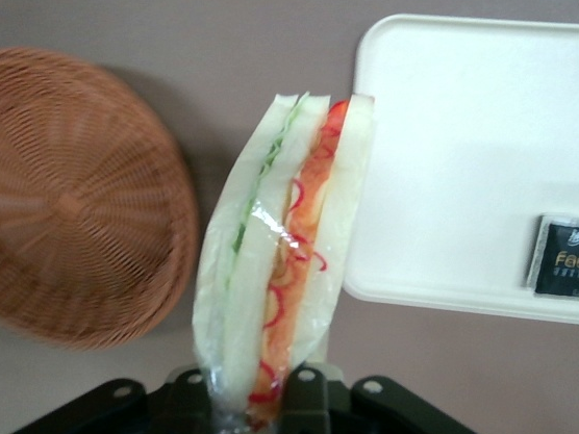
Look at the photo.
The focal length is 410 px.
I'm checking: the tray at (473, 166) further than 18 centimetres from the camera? yes
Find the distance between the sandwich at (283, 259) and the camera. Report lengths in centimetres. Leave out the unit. 13.4
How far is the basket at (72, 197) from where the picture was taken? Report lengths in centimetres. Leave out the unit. 42.8
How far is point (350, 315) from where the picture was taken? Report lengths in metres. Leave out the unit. 0.432
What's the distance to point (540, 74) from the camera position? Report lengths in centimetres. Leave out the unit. 33.2
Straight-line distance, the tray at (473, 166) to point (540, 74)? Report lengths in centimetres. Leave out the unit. 9.3
